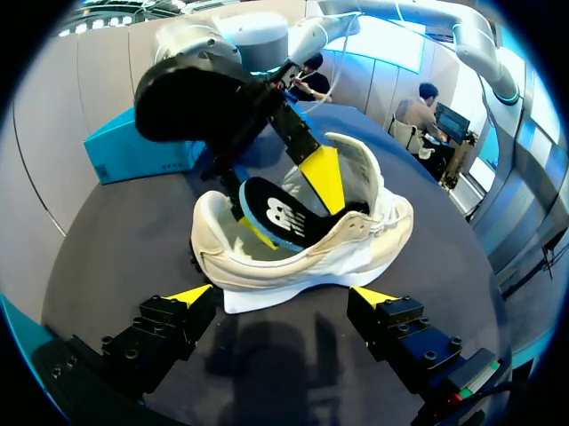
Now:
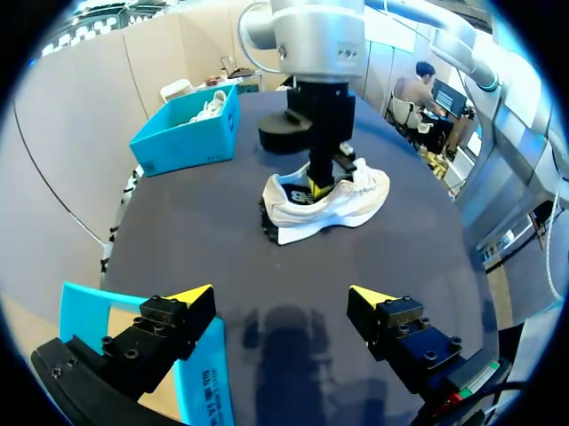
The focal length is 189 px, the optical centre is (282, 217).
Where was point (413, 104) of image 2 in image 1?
[416, 127]
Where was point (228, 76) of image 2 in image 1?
hidden
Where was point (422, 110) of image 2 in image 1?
[424, 134]
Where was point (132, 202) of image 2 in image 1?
[81, 213]
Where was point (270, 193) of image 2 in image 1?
[198, 234]
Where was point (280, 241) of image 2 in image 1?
[228, 310]
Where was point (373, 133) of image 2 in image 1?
[381, 150]
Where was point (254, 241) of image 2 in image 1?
hidden
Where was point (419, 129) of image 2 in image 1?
[420, 154]
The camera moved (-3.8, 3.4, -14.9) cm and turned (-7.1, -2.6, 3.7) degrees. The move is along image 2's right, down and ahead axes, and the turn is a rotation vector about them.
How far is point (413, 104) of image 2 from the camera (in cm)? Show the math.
Match in image 1: (416, 127)
Lens distortion: too large to triangulate
Depth by eye ≈ 131.8 cm
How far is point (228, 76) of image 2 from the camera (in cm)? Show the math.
Match in image 1: hidden, so can't triangulate
Depth by eye ≈ 144.6 cm
